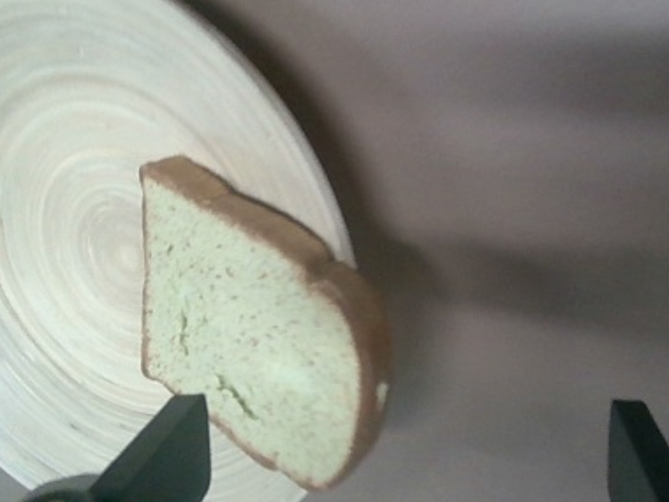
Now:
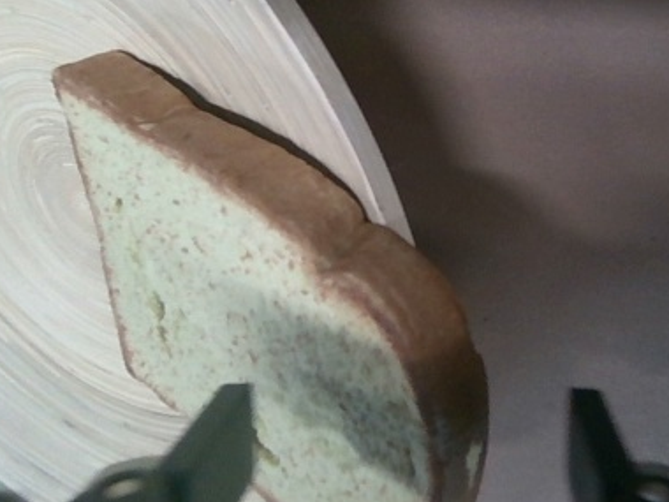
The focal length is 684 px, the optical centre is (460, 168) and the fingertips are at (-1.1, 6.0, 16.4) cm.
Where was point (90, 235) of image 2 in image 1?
[127, 276]
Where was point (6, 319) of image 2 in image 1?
[36, 342]
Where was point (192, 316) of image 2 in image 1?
[213, 320]
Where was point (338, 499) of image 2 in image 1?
[299, 431]
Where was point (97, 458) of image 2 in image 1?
[94, 454]
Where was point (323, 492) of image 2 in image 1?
[288, 429]
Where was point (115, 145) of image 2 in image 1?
[180, 212]
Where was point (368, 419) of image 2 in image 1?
[326, 368]
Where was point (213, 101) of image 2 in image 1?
[241, 190]
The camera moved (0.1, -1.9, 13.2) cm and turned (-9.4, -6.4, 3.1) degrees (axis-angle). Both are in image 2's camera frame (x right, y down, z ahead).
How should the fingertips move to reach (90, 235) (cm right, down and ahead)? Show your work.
Match in image 1: (127, 276)
Lens distortion: small
Corrected for the turn = (127, 276) rotated by (9.4, 6.4, -3.1) degrees = (224, 175)
Parallax in x = 224 - 90 = 134 px
Pixels from centre = 224 - 460 = -236 px
Depth = (focal length · move right - pixels from centre · move ahead) / parallax = (684 · 0.1 - (-236) · 13.2) / 134 = (68.4 - (-3115.2)) / 134 = 3183.6 / 134 = 23.8 cm
Right of the camera = (x - centre x) · depth / focal length = (90 - 460) · 23.8 / 684 = -12.9 cm
Down from the camera = (y - centre y) · depth / focal length = (235 - 168) · 23.8 / 684 = 2.3 cm
Offset = (right, down, depth) - fingertips = (-12.9, 2.3, 23.8) - (-1.1, 6.0, 16.4) = (-11.8, -3.7, 7.4) cm
Between the fingers? no
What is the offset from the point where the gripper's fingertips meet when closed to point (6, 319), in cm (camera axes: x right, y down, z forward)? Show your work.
Match in image 1: (36, 342)
Lens distortion: small
Corrected for the turn = (36, 342) rotated by (9.4, 6.4, -3.1) degrees = (152, 238)
Parallax in x = 152 - 6 = 146 px
Pixels from centre = 152 - 460 = -308 px
Depth = (focal length · move right - pixels from centre · move ahead) / parallax = (684 · 0.1 - (-308) · 13.2) / 146 = (68.4 - (-4065.6)) / 146 = 4134 / 146 = 28.3 cm
Right of the camera ≈ -19.0 cm
Down from the camera ≈ 6.4 cm
Offset = (right, down, depth) - fingertips = (-19.0, 6.4, 28.3) - (-1.1, 6.0, 16.4) = (-17.9, 0.4, 11.9) cm
Between the fingers? no
